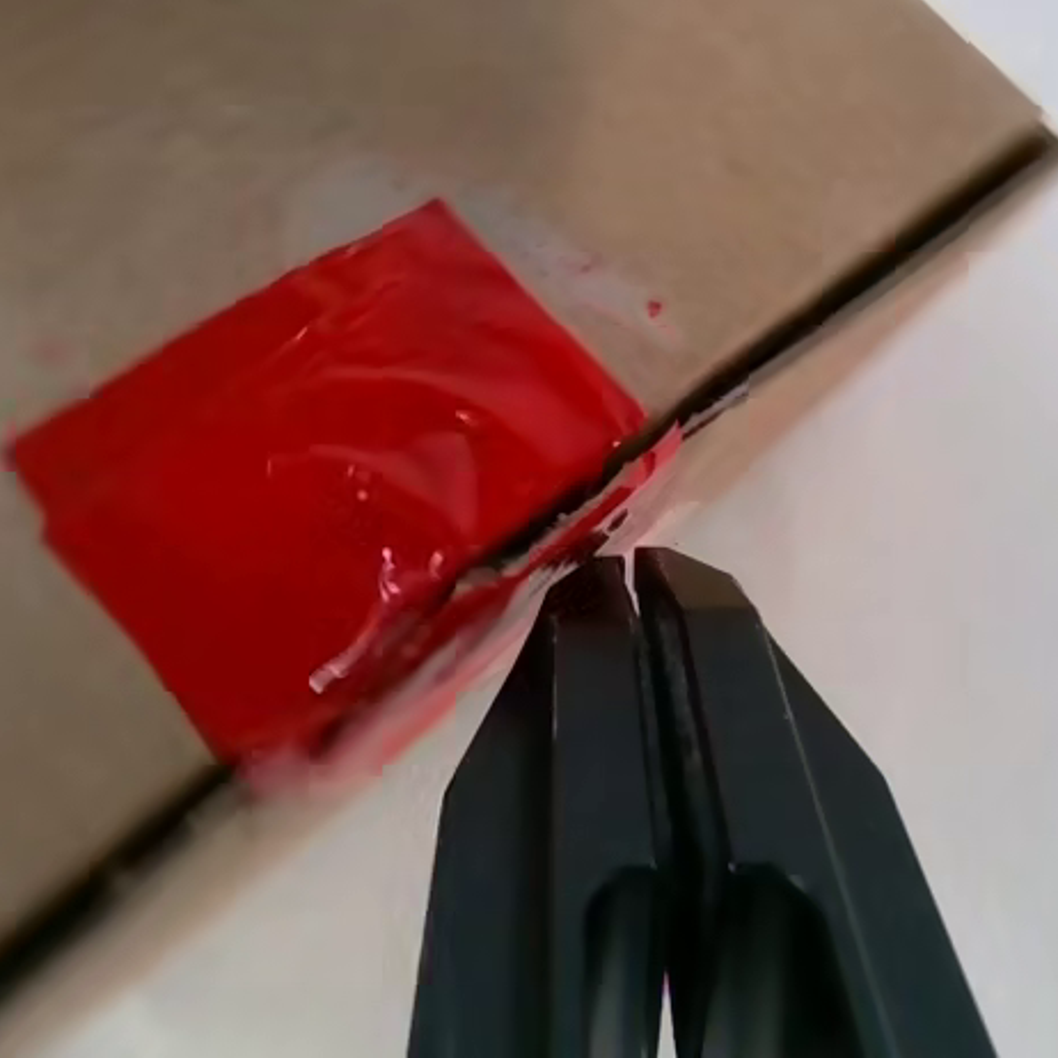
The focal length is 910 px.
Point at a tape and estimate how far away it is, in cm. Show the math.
Position in the image: (330, 466)
Edges: (125, 631), (537, 302)
Size in pixels = sqrt((537 - 125)**2 + (631 - 302)**2) = 527 px
True size ~ 4.2 cm
Depth = focal length * true size / size in pixels = 910 * 4.2 / 527 = 7.3 cm
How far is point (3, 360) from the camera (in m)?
0.073
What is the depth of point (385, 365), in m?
0.072
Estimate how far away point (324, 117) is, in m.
0.087
